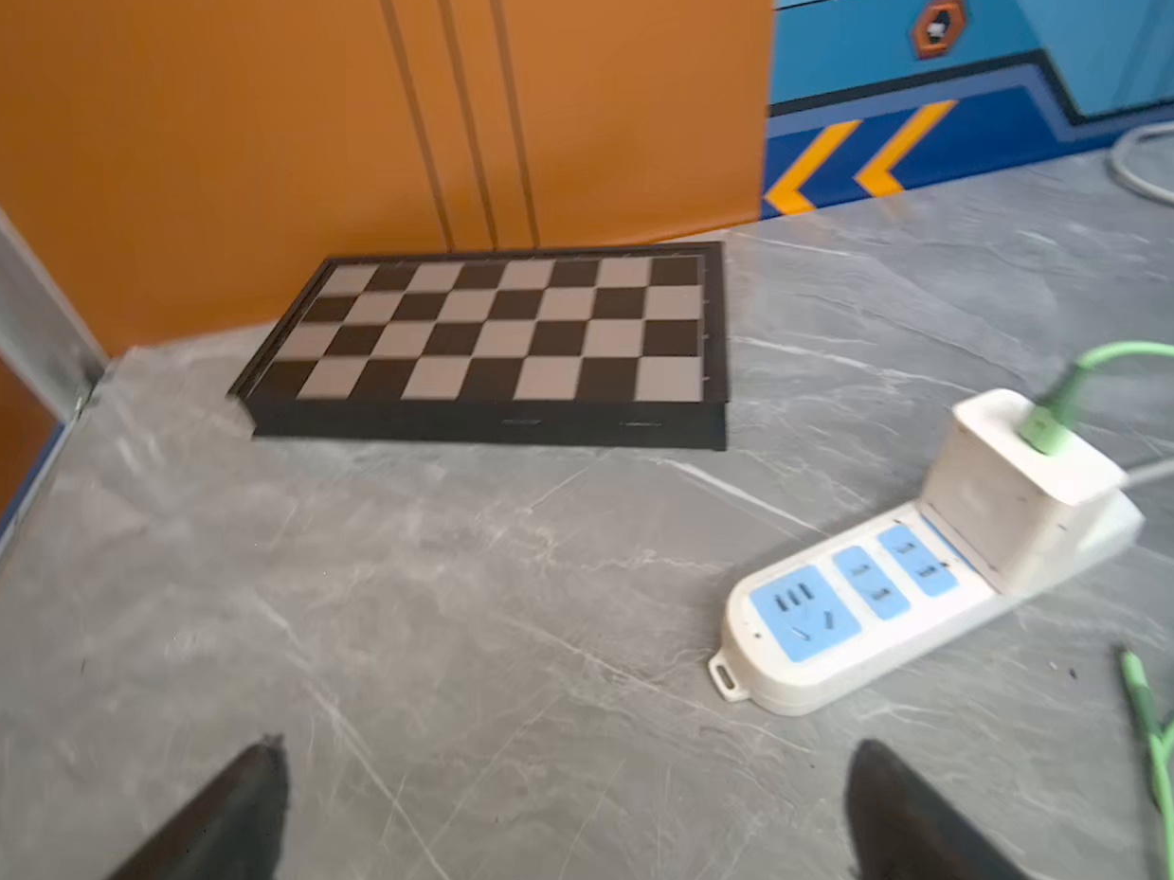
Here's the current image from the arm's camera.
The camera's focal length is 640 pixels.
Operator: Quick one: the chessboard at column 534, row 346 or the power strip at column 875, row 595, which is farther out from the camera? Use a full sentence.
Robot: Of the power strip at column 875, row 595 and the chessboard at column 534, row 346, the camera is farther from the chessboard.
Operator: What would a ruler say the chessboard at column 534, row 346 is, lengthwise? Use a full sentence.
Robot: In real life, the chessboard at column 534, row 346 is about 0.311 metres long.
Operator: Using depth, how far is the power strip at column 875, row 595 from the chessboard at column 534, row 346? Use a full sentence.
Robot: The segment joining the power strip at column 875, row 595 and the chessboard at column 534, row 346 has a length of 0.230 metres.
